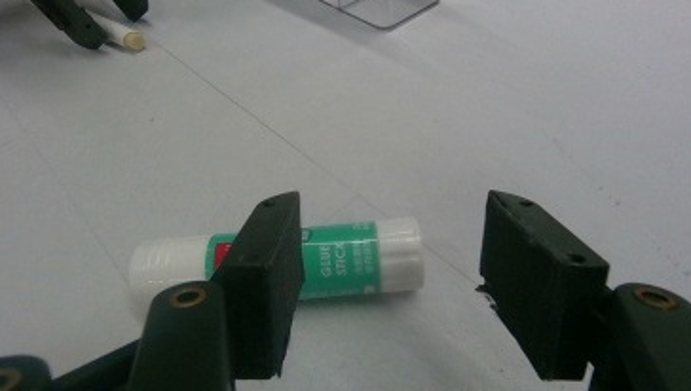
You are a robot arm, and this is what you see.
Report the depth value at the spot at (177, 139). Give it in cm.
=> 21.2 cm
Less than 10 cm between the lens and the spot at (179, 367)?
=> yes
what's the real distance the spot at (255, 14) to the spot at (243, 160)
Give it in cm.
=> 14.4 cm
